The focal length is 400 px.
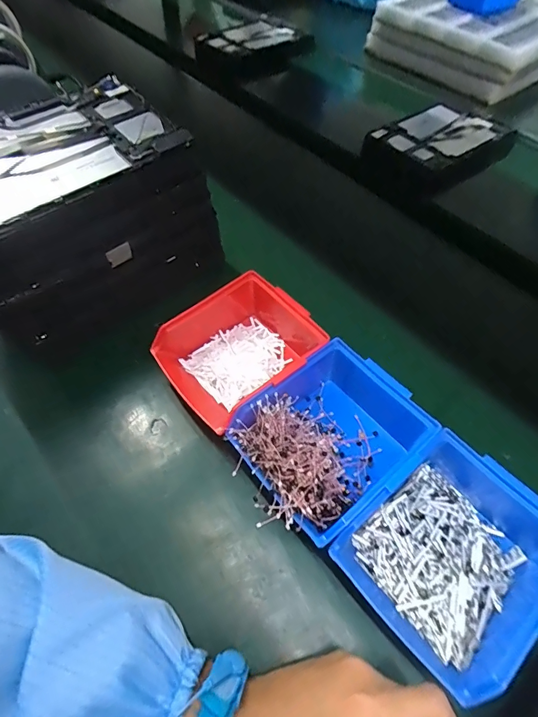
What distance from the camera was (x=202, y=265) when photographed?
0.48 meters

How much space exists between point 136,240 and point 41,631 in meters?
0.32

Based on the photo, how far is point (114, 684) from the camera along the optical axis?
223 mm

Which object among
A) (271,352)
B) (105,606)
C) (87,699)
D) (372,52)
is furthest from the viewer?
(372,52)

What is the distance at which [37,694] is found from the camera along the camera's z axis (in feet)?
0.70

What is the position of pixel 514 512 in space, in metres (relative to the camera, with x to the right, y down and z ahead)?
(0.206, 0.130, 0.336)

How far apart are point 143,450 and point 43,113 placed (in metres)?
0.34

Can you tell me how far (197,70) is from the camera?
912 mm

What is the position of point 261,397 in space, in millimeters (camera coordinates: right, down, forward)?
(-6, 33, 342)

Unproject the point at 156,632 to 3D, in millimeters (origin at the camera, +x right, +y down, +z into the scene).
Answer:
(-72, 173, 253)

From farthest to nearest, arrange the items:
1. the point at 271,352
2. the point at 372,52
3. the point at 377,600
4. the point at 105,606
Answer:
1. the point at 372,52
2. the point at 271,352
3. the point at 377,600
4. the point at 105,606

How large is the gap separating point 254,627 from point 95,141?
0.43 metres

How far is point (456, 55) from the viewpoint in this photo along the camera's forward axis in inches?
30.72

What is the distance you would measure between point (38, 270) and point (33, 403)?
0.498 ft

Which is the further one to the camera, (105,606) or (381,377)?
(381,377)

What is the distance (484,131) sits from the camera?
0.69 metres

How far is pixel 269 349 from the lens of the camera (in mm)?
429

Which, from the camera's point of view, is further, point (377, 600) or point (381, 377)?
point (381, 377)

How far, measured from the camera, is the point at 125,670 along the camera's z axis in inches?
9.01

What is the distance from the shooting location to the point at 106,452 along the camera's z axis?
385 mm

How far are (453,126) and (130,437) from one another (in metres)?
0.72

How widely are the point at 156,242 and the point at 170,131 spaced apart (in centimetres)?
10.3

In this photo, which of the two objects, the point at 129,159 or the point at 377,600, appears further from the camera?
the point at 129,159
